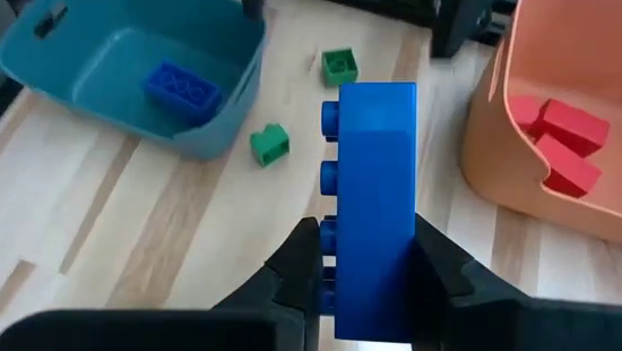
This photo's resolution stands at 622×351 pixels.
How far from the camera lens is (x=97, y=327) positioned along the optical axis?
0.038 metres

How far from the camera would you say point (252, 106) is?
0.383 meters

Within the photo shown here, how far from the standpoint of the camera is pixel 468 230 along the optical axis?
344 millimetres

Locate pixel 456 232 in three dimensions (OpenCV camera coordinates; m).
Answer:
(0.135, 0.053, 0.343)

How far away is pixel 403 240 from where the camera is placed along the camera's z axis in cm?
9.0

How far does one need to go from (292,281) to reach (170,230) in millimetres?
289

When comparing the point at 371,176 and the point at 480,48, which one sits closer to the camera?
the point at 371,176

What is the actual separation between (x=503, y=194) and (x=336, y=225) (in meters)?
0.279

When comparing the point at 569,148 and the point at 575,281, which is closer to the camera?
the point at 575,281

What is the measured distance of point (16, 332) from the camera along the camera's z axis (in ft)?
0.125

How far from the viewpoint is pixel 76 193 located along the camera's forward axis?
339mm

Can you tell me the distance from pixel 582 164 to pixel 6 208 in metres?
0.534

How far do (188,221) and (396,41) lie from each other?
30.3 centimetres

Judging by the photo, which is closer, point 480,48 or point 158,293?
point 158,293

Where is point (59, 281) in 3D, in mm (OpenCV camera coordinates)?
(-214, 90, 309)

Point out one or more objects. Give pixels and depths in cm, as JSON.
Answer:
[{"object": "teal bin", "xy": [59, 46], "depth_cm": 34.8}, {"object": "blue block", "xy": [373, 206], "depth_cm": 9.4}, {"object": "orange bin", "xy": [533, 188], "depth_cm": 28.6}]

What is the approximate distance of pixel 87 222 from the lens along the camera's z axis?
1.078 ft

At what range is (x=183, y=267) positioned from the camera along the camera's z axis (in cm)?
31.8
